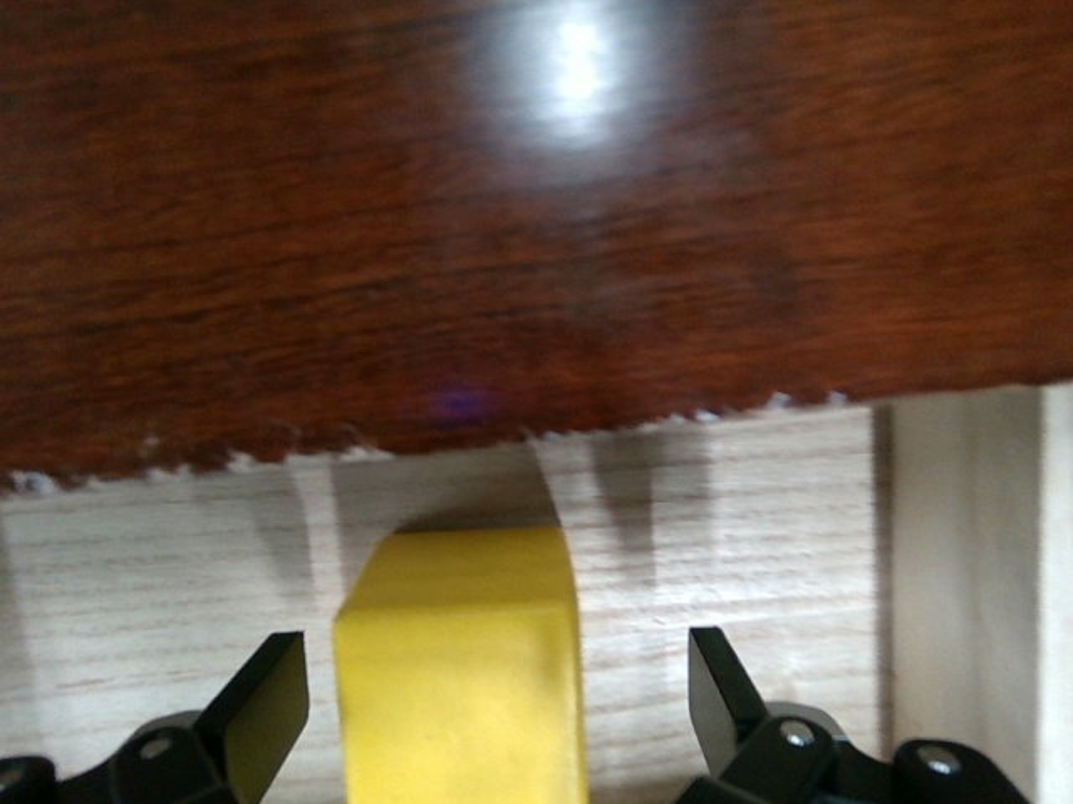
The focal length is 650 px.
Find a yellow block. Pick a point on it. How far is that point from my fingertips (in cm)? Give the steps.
Where the fingertips would meet: pixel (497, 640), depth: about 16.4 cm
Yellow block: pixel (456, 627), depth: about 12.7 cm
Ahead = object depth - fingertip depth = 12.7 - 16.4 = -3.7 cm
Right of the fingertips: about -0.6 cm
Down from the fingertips: about -1.6 cm
Total distance = sqrt(ahead^2 + right^2 + down^2) = sqrt((-3.7)^2 + (-0.6)^2 + (-1.6)^2) = 4.1 cm
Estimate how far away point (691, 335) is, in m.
0.08
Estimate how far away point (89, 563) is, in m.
0.17
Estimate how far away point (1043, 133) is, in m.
0.08
